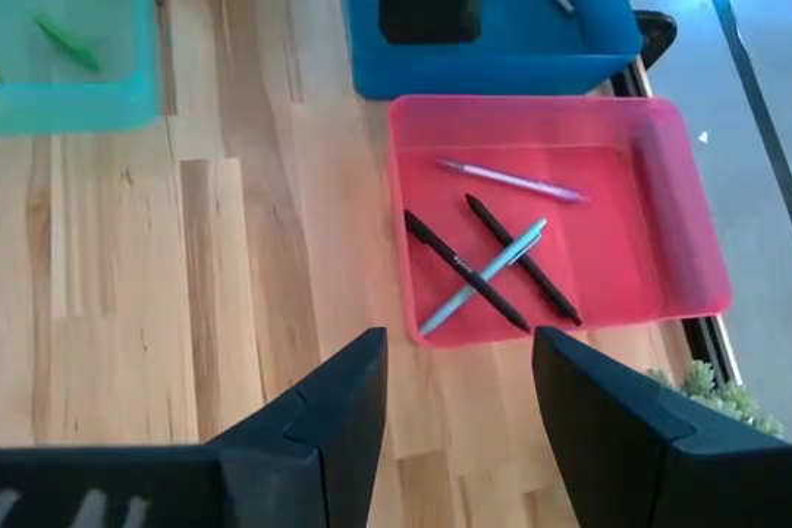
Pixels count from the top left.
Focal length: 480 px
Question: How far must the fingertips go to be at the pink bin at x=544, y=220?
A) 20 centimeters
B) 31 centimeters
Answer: B

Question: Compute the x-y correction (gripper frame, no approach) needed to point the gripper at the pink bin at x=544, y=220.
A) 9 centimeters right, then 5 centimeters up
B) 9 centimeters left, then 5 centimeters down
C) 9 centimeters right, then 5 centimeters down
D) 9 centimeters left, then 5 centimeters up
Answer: C

